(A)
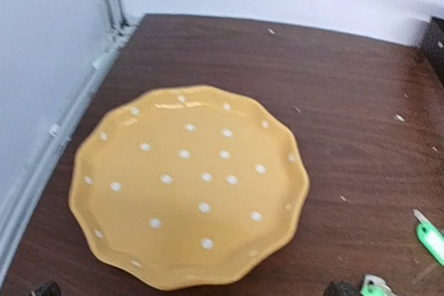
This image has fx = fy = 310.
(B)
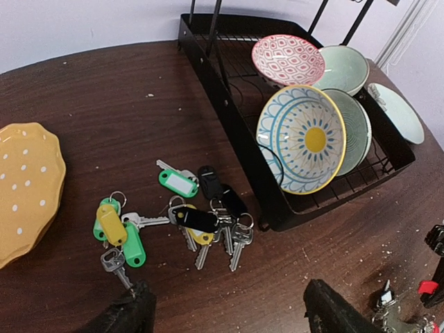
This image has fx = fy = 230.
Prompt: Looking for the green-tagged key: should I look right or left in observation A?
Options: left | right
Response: right

